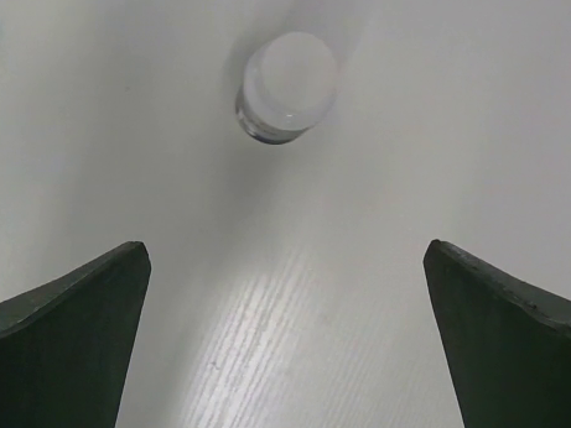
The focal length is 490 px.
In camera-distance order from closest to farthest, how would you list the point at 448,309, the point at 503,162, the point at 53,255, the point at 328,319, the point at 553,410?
1. the point at 553,410
2. the point at 448,309
3. the point at 53,255
4. the point at 328,319
5. the point at 503,162

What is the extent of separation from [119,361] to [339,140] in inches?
9.15

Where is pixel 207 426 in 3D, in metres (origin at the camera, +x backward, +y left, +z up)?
(-0.312, 0.050, -0.135)

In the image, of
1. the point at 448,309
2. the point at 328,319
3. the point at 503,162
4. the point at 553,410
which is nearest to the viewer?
the point at 553,410

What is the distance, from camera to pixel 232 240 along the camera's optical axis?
31.4cm

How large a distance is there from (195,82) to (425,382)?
256 mm

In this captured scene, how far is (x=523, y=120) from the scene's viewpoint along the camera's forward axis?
0.350m

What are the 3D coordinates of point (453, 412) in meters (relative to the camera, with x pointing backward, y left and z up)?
(-0.340, -0.118, -0.139)

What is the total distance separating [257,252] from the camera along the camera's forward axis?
1.040 feet

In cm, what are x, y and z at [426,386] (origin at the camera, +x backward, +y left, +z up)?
(-33.7, -9.8, -11.9)

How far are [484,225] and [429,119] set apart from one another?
86 millimetres

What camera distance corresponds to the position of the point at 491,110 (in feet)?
1.134

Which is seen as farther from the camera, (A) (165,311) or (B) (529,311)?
(A) (165,311)

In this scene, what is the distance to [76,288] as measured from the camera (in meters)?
0.104

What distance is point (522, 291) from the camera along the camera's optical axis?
3.97 inches

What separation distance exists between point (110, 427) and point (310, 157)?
0.229 m

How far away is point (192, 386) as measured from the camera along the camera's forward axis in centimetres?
31.0

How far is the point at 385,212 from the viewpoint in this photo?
33.2 cm

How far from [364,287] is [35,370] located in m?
0.263

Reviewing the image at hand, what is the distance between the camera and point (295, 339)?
321 millimetres

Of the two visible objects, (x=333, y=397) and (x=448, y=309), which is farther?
(x=333, y=397)

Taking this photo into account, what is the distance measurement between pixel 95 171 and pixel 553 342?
0.278 meters

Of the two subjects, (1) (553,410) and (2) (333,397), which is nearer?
(1) (553,410)
